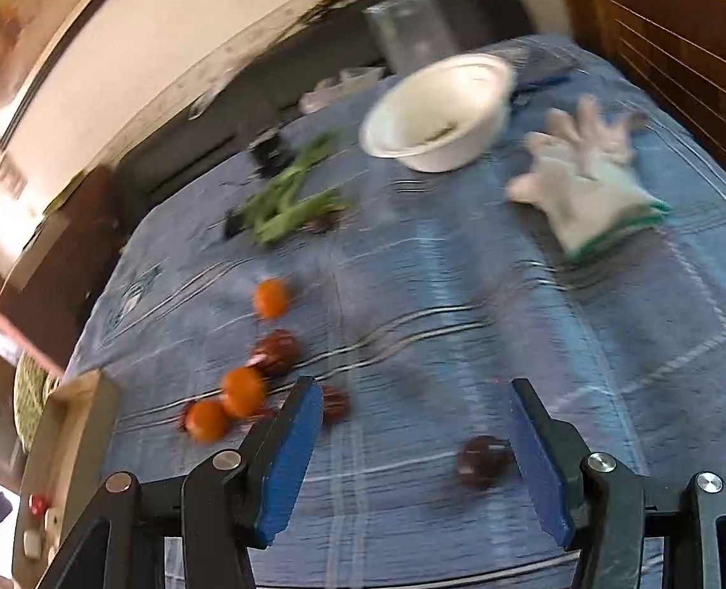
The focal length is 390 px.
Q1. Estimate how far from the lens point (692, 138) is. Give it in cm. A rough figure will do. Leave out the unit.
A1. 21

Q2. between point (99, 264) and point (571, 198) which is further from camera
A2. point (99, 264)

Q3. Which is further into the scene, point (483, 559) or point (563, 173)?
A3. point (563, 173)

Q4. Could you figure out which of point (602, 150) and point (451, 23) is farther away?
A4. point (451, 23)

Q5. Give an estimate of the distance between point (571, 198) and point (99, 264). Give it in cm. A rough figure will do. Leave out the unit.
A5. 190

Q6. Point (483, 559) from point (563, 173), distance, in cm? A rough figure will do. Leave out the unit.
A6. 23

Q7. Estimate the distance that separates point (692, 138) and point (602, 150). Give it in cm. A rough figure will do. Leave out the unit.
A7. 11

